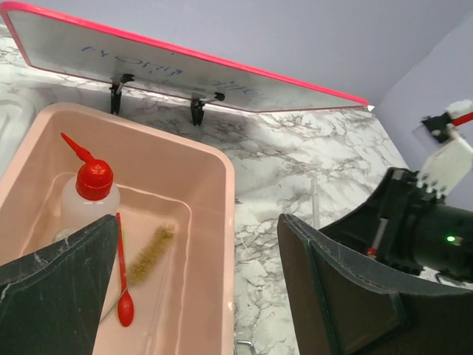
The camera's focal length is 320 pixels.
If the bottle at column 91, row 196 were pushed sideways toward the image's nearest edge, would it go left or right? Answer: Left
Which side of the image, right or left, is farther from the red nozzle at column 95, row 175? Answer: Right
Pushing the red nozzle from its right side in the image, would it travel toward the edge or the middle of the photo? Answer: The edge
